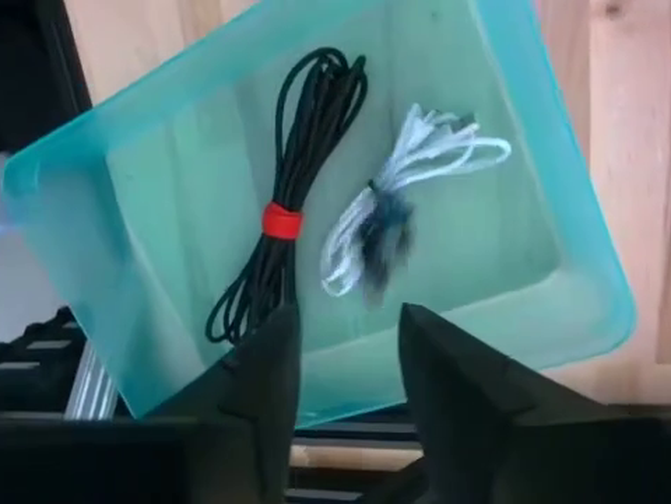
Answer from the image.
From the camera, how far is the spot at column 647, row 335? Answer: Approx. 24.8 cm.
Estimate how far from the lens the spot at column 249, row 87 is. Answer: Approx. 25.0 cm.
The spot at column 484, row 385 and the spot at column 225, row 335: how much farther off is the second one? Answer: Approx. 21.0 cm.
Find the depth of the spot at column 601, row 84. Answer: Approx. 21.7 cm.
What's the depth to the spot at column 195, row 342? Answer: Approx. 30.9 cm.
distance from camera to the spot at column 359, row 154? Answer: Approx. 24.8 cm.
